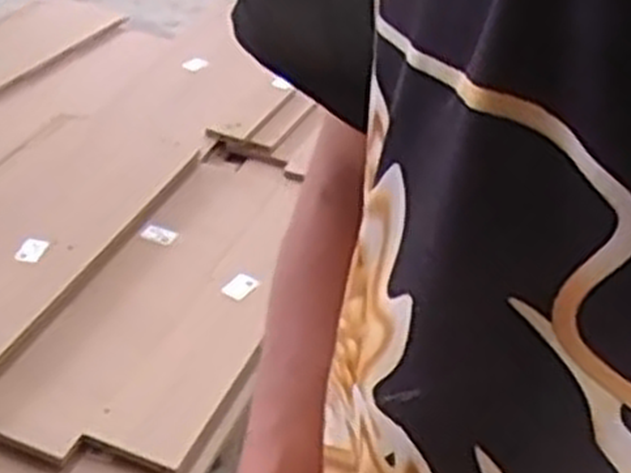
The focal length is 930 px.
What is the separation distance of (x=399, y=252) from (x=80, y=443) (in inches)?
42.35

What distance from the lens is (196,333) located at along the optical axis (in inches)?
56.38

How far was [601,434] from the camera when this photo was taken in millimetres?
243

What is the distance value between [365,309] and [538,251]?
76 millimetres

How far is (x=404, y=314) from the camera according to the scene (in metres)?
0.273

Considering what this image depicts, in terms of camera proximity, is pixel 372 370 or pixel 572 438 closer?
pixel 572 438

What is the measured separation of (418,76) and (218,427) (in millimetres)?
1107

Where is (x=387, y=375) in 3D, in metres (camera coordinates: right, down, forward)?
(0.022, 0.042, 0.284)

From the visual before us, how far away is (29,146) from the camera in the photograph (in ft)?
5.807

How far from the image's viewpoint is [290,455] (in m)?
0.446

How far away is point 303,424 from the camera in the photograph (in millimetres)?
450

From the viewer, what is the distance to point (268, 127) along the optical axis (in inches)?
75.28

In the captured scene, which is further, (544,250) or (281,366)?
(281,366)

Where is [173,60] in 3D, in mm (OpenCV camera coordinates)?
(-320, -395, 2054)

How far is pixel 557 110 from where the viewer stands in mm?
227

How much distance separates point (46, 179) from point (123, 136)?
0.200 m

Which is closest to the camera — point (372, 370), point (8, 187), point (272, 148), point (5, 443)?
point (372, 370)

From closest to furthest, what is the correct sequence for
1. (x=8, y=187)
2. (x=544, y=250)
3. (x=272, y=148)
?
1. (x=544, y=250)
2. (x=8, y=187)
3. (x=272, y=148)

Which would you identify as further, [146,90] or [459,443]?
[146,90]

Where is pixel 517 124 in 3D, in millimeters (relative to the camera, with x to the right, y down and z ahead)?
(50, -28, 232)

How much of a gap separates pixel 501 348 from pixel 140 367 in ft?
3.793

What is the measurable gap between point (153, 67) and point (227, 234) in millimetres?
568

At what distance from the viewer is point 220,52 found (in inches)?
80.63
